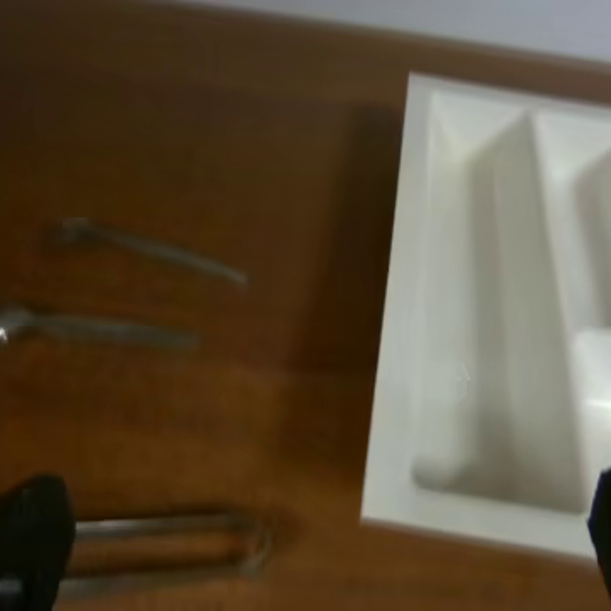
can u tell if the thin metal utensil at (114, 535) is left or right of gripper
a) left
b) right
a
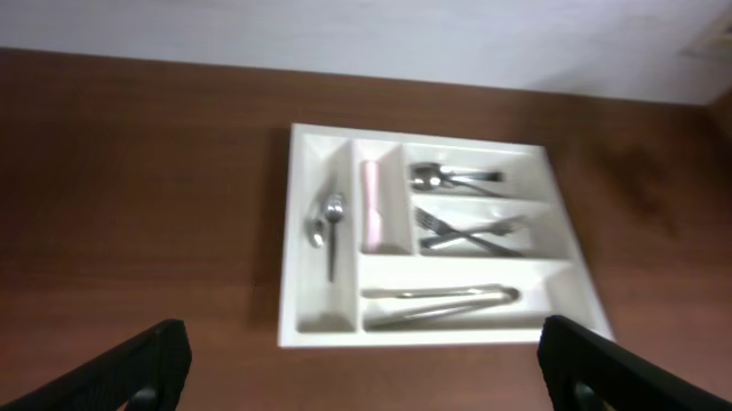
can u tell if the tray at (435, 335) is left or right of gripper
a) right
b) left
a
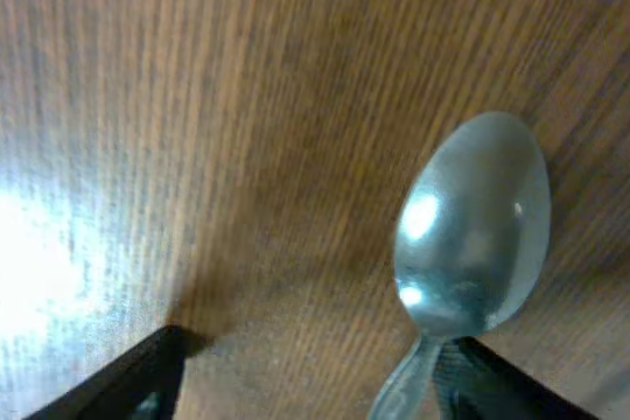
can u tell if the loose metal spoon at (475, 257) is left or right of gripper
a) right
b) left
a
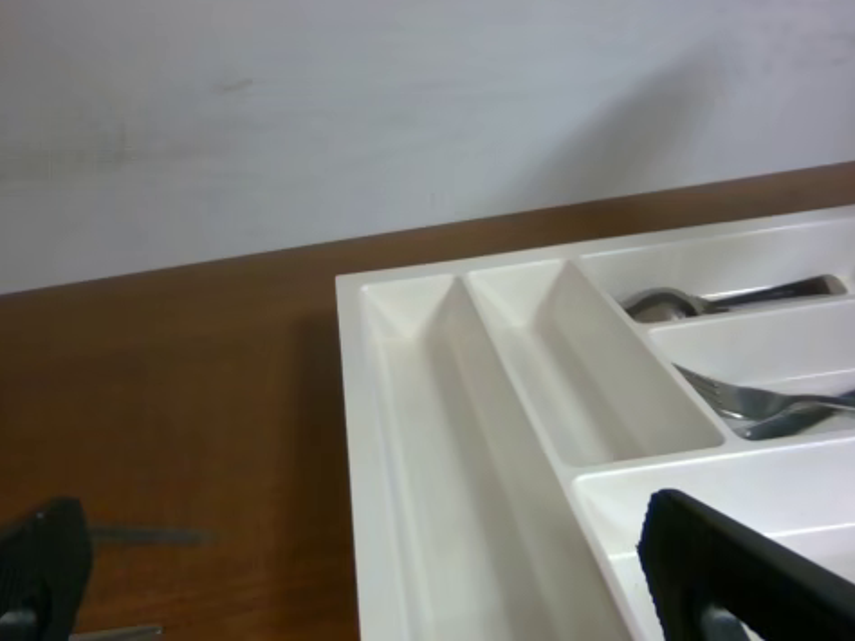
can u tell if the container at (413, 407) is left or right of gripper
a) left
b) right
b
